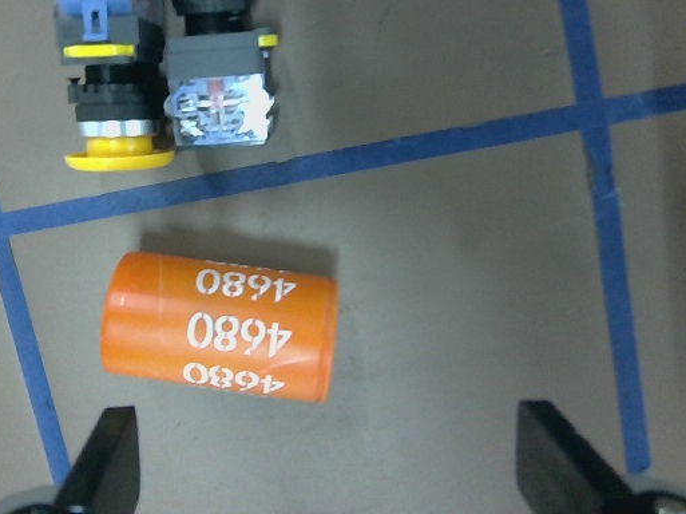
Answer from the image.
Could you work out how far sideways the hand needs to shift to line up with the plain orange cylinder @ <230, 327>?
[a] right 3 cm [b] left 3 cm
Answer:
[b] left 3 cm
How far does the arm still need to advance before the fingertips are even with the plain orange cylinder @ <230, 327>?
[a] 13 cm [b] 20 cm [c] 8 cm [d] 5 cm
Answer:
[d] 5 cm
